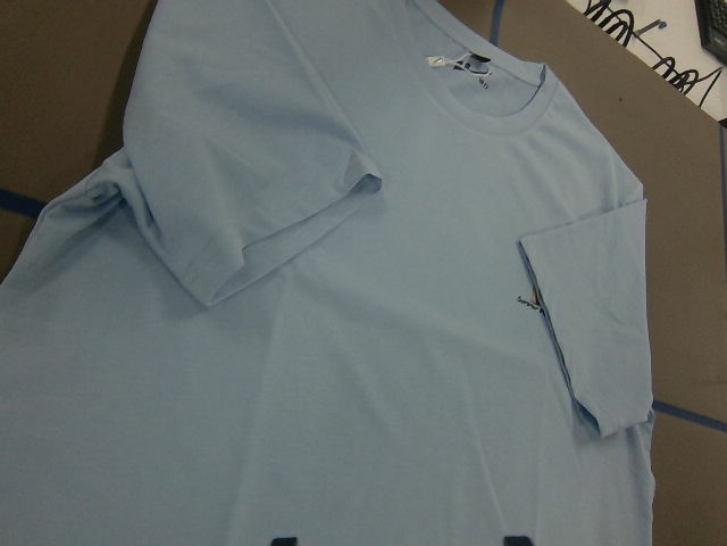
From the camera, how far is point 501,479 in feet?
1.274

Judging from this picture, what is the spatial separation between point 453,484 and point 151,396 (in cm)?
21.1

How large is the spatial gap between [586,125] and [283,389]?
0.407 metres

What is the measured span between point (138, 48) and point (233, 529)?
0.910 ft

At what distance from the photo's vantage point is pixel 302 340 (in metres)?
0.327

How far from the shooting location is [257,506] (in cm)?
29.4

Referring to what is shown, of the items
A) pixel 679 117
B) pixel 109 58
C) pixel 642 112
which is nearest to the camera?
pixel 109 58

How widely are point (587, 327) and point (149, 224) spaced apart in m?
0.368

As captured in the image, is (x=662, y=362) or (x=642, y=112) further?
(x=642, y=112)

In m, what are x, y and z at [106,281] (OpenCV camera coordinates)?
(-0.134, 0.003, 0.275)

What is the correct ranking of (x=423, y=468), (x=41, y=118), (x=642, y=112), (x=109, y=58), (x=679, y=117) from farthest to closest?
(x=679, y=117) → (x=642, y=112) → (x=423, y=468) → (x=109, y=58) → (x=41, y=118)

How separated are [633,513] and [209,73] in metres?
0.485

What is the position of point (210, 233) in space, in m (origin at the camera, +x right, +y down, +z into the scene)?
(-0.087, -0.024, 0.301)

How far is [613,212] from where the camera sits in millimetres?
517

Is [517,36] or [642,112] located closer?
[517,36]

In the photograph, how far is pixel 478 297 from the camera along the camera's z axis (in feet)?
1.344

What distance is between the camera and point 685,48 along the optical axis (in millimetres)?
922

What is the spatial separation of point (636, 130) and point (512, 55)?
0.628ft

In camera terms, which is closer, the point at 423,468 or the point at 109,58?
the point at 109,58

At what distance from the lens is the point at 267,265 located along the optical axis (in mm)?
324

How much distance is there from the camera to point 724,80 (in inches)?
38.45

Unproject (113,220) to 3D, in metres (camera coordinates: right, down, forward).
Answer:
(-0.134, -0.030, 0.283)

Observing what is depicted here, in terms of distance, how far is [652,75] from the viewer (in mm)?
625
